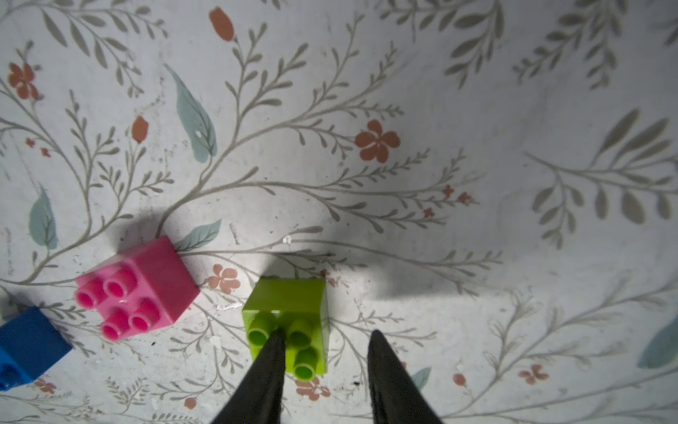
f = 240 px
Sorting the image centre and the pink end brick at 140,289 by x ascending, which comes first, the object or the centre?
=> the object
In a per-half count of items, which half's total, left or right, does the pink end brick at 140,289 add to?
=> left
